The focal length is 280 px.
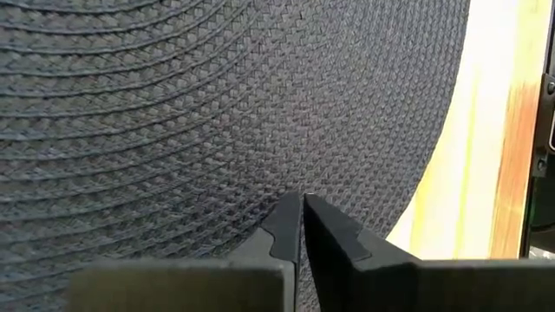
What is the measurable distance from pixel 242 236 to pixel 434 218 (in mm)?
123

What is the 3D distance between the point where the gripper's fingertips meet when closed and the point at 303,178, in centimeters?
1.2

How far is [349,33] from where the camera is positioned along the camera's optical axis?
0.387 feet

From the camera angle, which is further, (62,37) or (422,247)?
(422,247)

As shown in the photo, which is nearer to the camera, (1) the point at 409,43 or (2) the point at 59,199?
(2) the point at 59,199

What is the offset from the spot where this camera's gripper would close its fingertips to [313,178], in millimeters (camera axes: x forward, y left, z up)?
(5, -4, 11)

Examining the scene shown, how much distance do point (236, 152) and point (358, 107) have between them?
5.9 centimetres

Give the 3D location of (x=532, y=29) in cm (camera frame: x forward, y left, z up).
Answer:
(20.4, -18.6, 9.5)

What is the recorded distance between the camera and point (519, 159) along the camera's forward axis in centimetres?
21.1

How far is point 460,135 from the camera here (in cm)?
17.0

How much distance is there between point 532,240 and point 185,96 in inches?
11.42

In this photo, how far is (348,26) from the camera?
0.385 ft

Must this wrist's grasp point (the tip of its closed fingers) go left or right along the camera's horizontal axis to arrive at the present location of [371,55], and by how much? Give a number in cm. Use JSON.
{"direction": "right", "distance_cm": 3.1}

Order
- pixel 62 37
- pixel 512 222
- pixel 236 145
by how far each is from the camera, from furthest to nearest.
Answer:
pixel 512 222
pixel 236 145
pixel 62 37

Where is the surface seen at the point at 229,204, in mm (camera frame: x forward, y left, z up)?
(100, 18, -17)

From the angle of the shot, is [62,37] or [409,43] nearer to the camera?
[62,37]

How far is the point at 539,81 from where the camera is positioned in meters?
0.21

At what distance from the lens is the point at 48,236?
0.252 ft

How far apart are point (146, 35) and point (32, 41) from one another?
0.03 m

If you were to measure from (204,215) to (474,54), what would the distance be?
18.4 centimetres

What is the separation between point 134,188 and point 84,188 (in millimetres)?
13

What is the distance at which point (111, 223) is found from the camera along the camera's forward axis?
0.08m

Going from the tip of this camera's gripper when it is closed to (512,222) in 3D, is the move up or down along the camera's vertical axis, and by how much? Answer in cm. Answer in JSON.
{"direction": "down", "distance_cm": 3.0}

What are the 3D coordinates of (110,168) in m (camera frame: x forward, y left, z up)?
(0.082, 0.050, -0.003)

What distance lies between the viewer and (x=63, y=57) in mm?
75

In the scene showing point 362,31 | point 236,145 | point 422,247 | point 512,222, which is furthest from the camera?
point 512,222

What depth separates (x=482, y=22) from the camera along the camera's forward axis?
17.2 centimetres
